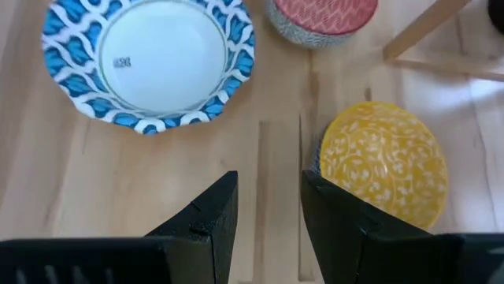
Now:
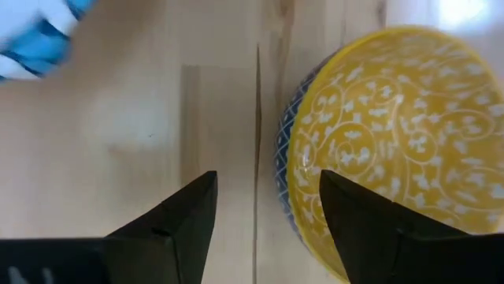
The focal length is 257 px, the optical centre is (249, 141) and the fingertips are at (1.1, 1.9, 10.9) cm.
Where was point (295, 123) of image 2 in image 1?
[321, 152]
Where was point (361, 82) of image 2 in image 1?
[358, 131]
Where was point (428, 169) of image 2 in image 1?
[406, 182]
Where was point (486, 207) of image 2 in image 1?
[436, 198]
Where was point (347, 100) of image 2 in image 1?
[352, 141]
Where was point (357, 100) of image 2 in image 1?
[357, 142]
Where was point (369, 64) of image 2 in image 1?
[361, 121]
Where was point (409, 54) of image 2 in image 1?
[380, 115]
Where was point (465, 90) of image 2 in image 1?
[413, 133]
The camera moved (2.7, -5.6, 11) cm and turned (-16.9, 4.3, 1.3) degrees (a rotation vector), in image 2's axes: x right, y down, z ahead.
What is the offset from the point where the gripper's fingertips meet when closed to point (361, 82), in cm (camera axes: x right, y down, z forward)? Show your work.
Match in image 1: (358, 131)
Lens distortion: small
Corrected for the turn = (358, 131) rotated by (16.9, -4.3, -1.3) degrees = (340, 51)
Disparity in y = 51 − 82 = -31 px
Pixels from centre = 51 − 141 = -90 px
Depth = (focal length × move down − pixels from centre × move ahead) ÷ disparity = (257 × (-5.6) − (-90) × 11) ÷ (-31) = (-1439.2 − (-990)) ÷ (-31) = -449.2 ÷ (-31) = 14.5 cm
Right of the camera = (x − centre x) × depth ÷ focal length = (361 − 249) × 14.5 ÷ 257 = 6.3 cm
Down from the camera = (y − centre y) × depth ÷ focal length = (82 − 141) × 14.5 ÷ 257 = -3.3 cm
From the fingertips = (right, down, depth) − fingertips = (6.3, -3.3, 14.5) − (1.1, 1.9, 10.9) = (5.2, -5.2, 3.6) cm
Between the fingers? no
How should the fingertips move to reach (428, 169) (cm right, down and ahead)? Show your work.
Match in image 1: (406, 182)
Lens distortion: small
Corrected for the turn = (406, 182) rotated by (16.9, -4.3, -1.3) degrees = (380, 102)
Disparity in y = 102 − 169 = -67 px
Pixels from centre = 102 − 141 = -39 px
Depth = (focal length × move down − pixels from centre × move ahead) ÷ disparity = (257 × (-5.6) − (-39) × 11) ÷ (-67) = (-1439.2 − (-429)) ÷ (-67) = -1010.2 ÷ (-67) = 15.1 cm
Right of the camera ≈ 10.7 cm
Down from the camera ≈ 1.7 cm
From the fingertips = (right, down, depth) − fingertips = (10.7, 1.7, 15.1) − (1.1, 1.9, 10.9) = (9.6, -0.2, 4.2) cm
Between the fingers? no
